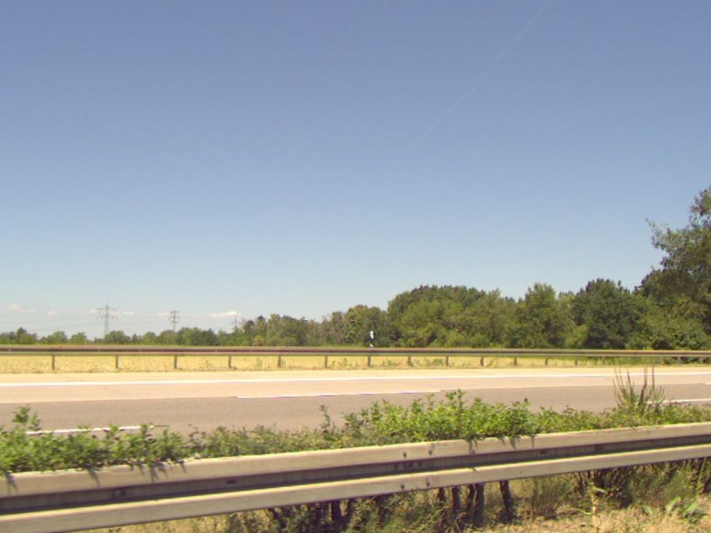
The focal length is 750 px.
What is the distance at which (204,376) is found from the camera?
1947 centimetres

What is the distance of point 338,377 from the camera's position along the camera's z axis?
20530mm

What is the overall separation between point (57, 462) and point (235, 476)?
1.04 metres

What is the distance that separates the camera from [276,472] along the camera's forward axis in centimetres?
433

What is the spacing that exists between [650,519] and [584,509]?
692mm

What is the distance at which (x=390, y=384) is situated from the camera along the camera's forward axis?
18734 millimetres

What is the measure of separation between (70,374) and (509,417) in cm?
1521

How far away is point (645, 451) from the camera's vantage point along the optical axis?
21.4ft

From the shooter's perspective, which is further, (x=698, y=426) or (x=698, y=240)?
(x=698, y=240)

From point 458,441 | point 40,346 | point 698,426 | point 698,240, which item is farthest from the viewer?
point 698,240

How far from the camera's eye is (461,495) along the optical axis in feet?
18.3

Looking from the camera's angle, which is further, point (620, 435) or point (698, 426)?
point (698, 426)

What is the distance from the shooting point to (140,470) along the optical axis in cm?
370

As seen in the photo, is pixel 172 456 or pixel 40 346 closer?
pixel 172 456

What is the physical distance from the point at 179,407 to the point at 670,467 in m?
8.46

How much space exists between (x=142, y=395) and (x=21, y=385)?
3.18m

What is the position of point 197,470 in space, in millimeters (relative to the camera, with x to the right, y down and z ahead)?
(-848, 1051, 3909)

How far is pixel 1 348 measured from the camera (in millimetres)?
20002

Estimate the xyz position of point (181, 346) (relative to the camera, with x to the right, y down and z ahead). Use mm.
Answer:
(-5584, 2439, 23515)

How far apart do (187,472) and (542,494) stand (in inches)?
136

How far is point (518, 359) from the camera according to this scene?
3283 cm

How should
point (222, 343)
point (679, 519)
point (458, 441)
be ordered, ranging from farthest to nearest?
point (222, 343) > point (679, 519) > point (458, 441)

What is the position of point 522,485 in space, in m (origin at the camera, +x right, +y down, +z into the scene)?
(1.50, 1.95, 7.14)
